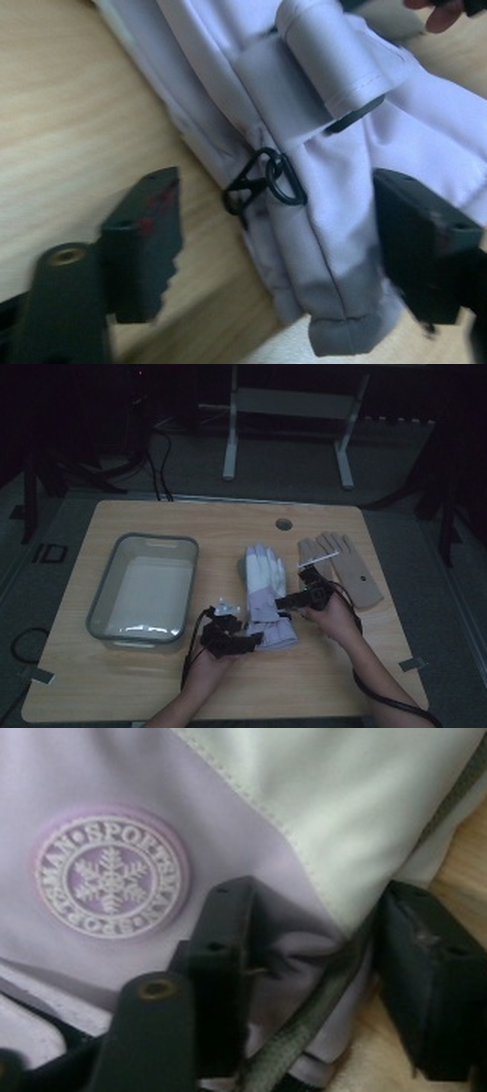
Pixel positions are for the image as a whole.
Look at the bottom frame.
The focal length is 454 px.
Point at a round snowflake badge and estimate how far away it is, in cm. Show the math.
Pixel: (111, 878)
Edges: (34, 876), (186, 876)
Size in pixels = 186 − 34 = 152 px
True size ≈ 3.6 cm
Depth = focal length × true size / size in pixels = 454 × 3.6 / 152 = 10.8 cm
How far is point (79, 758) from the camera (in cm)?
9.4
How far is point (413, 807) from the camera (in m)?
0.090
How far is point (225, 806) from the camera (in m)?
0.097
